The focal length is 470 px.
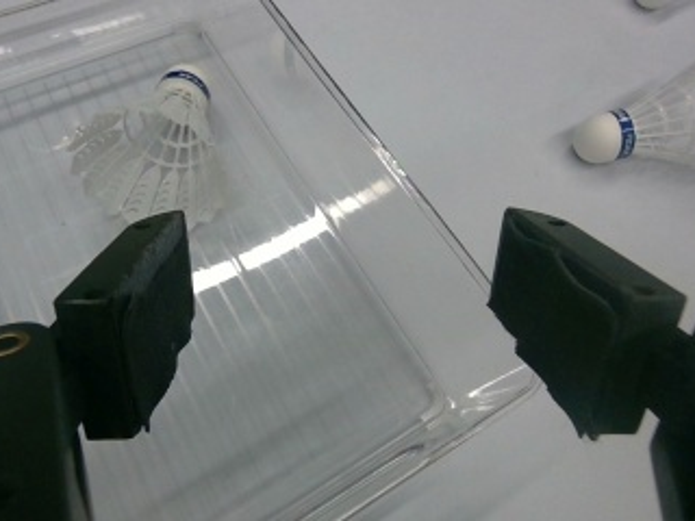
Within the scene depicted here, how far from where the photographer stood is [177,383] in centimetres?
18.6

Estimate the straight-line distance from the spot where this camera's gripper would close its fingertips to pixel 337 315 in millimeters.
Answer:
98

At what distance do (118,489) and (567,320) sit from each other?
0.543 feet

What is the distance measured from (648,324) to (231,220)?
0.179m

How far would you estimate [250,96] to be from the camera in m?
0.254

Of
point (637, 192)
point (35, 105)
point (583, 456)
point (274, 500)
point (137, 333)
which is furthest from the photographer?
point (637, 192)

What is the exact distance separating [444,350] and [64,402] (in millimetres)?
172

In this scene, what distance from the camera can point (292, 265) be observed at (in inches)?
8.50

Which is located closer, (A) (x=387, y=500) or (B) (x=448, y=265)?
(A) (x=387, y=500)

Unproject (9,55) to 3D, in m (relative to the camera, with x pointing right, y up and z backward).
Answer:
(-0.186, 0.113, -0.242)

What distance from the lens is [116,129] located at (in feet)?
0.761

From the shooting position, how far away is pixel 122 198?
0.216 metres

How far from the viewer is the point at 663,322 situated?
77 mm

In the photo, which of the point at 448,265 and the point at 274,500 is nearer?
the point at 274,500

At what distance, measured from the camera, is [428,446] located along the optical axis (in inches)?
7.58

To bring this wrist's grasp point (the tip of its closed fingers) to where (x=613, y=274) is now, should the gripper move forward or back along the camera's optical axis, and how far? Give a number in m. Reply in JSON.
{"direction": "back", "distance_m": 0.032}

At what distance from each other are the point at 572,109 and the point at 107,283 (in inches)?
11.21

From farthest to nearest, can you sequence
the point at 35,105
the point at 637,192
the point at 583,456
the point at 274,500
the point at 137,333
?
the point at 637,192 > the point at 35,105 > the point at 583,456 > the point at 274,500 > the point at 137,333

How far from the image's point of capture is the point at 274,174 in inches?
9.25

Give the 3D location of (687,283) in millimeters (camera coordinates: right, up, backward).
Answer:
(166, -11, -244)

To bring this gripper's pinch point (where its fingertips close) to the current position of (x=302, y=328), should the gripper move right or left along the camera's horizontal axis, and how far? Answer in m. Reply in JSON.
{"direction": "left", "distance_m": 0.021}

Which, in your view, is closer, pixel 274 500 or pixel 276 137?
pixel 274 500

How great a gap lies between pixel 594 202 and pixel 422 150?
0.094m

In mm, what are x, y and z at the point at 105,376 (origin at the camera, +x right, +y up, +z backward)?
(-39, -19, -72)

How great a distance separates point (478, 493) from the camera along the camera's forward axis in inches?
7.40

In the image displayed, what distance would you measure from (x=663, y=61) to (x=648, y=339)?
312mm

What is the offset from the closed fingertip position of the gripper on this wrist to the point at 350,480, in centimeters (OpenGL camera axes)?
(0.0, -7.9, -6.9)
